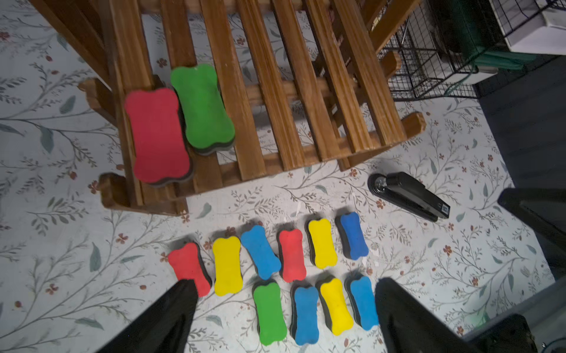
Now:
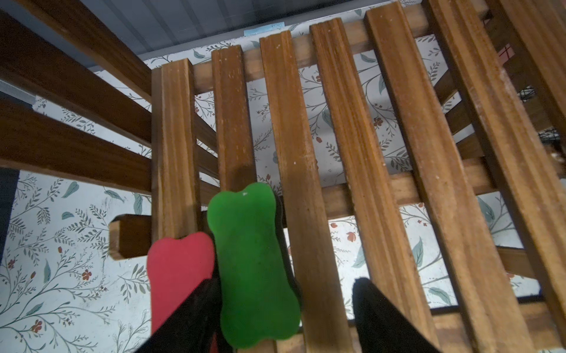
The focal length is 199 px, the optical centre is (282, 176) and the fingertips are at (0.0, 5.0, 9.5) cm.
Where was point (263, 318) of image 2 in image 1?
[213, 132]
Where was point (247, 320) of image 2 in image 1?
[203, 133]
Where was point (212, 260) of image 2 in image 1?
[177, 103]
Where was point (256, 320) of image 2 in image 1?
[209, 133]
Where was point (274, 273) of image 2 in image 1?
[218, 110]
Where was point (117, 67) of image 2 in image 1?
out of view
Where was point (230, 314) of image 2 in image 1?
[192, 130]
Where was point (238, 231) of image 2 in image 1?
[193, 88]
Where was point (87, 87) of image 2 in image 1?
out of view
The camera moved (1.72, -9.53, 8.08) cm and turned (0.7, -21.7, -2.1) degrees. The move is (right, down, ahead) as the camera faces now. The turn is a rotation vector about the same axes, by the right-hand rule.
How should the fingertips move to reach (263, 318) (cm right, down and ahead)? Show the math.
Same point in image 1: (213, 132)
Lens distortion: small
With the camera's turn undone = (213, 132) rotated by (-0.7, 21.7, 2.1) degrees = (293, 136)
Disparity in y = 136 − 318 = -182 px
Pixels from centre = 136 − 176 = -40 px
Depth = (focal length × move down − pixels from centre × move ahead) ÷ disparity = (199 × (-9.53) − (-40) × 8.08) ÷ (-182) = (-1896.47 − (-323.2)) ÷ (-182) = -1573.27 ÷ (-182) = 8.6 cm
Right of the camera ≈ -0.8 cm
Down from the camera ≈ 5.7 cm
Offset = (right, down, depth) − fingertips = (-0.8, 5.7, 8.6) − (0.0, 5.0, 9.5) = (-0.8, 0.7, -0.9) cm
Between the fingers? yes
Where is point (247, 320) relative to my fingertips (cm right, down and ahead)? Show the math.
Same point in image 1: (203, 133)
Lens distortion: small
With the camera's turn undone = (203, 133) rotated by (-0.7, 21.7, 2.1) degrees = (284, 137)
Disparity in y = 137 − 320 = -183 px
Pixels from centre = 137 − 176 = -39 px
Depth = (focal length × move down − pixels from centre × move ahead) ÷ disparity = (199 × (-9.53) − (-39) × 8.08) ÷ (-183) = (-1896.47 − (-315.12)) ÷ (-183) = -1581.35 ÷ (-183) = 8.6 cm
Right of the camera ≈ -1.5 cm
Down from the camera ≈ 5.9 cm
Offset = (right, down, depth) − fingertips = (-1.5, 5.9, 8.6) − (0.0, 5.0, 9.5) = (-1.5, 0.9, -0.9) cm
Between the fingers? yes
